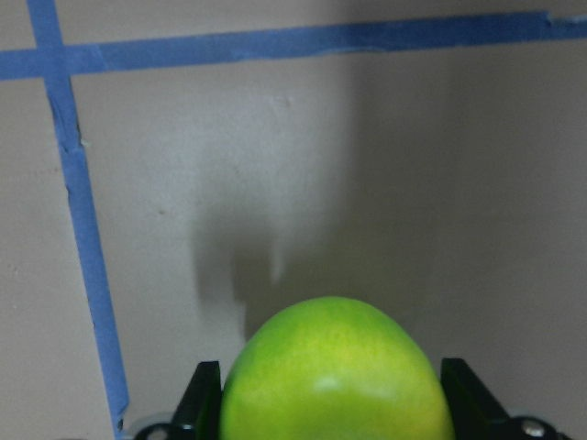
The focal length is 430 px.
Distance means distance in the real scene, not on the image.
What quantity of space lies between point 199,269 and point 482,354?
0.444 feet

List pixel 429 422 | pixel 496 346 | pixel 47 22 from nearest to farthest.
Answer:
pixel 429 422 < pixel 47 22 < pixel 496 346

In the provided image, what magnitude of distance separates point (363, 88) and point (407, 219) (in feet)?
0.188

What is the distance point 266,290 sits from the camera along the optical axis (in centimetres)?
18.9

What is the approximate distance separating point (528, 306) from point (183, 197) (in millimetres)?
160

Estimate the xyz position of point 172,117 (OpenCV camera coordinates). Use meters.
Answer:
(-0.049, -0.042, 0.171)

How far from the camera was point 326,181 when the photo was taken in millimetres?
177

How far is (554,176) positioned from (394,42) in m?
0.088

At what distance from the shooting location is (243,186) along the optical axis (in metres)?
0.178

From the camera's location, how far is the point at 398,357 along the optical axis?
0.137 m

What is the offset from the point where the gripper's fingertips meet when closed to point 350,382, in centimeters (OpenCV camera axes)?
(0.4, -0.8, -3.0)

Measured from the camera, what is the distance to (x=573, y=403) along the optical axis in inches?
8.05

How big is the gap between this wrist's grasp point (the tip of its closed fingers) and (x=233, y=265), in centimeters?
6.1

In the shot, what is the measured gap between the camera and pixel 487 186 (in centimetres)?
17.8

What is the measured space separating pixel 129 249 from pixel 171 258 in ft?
0.060

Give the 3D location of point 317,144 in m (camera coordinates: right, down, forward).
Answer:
(0.009, -0.032, 0.174)

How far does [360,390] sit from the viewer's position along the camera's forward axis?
0.426 feet

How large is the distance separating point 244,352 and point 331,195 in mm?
72

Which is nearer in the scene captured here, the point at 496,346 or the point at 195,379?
the point at 195,379

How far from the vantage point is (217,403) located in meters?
0.143

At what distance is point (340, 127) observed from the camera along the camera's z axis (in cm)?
17.2

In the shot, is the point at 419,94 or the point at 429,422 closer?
the point at 429,422

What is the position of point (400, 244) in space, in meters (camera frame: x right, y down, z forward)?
(0.045, 0.010, 0.183)

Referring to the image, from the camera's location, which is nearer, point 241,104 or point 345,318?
point 345,318

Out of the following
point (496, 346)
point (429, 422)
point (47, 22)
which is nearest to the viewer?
point (429, 422)

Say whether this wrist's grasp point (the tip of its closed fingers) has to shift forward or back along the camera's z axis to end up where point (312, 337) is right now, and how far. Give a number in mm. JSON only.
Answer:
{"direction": "back", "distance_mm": 23}

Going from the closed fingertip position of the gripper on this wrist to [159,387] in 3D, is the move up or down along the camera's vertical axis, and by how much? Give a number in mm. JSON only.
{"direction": "down", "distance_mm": 20}
